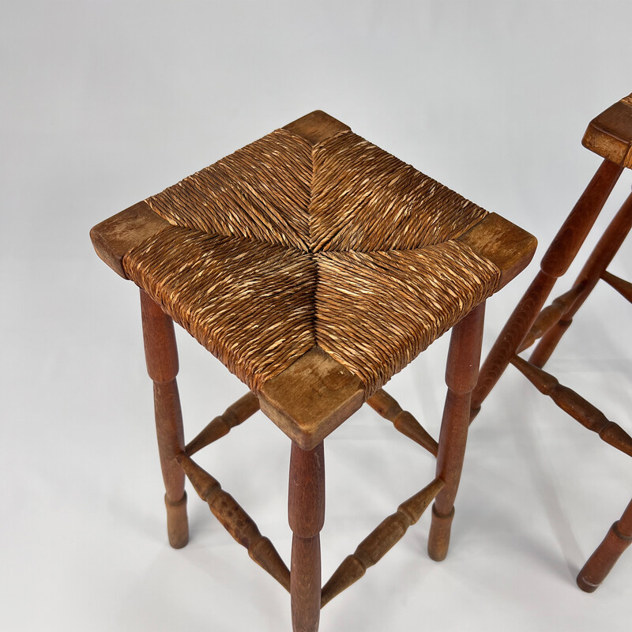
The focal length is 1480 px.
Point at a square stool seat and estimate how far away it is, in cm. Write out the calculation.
Pixel: (313, 266)
Opposite edges: (101, 257), (515, 272)
Apparent span = √((515 − 101)² + (272 − 257)²) = 414 px
True span ≈ 42.0 cm
Depth = focal length × true span / apparent span = 1480 × 42.0 / 414 = 150.1 cm
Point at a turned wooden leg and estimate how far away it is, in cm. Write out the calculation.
Pixel: (167, 413)
Opposite edges: (148, 295), (181, 546)
Apparent span = √((181 − 148)² + (546 − 295)²) = 253 px
True span ≈ 28.6 cm
Depth = focal length × true span / apparent span = 1480 × 28.6 / 253 = 167.3 cm
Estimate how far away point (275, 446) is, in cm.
195.2
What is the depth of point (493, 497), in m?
1.90
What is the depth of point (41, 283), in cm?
212.2
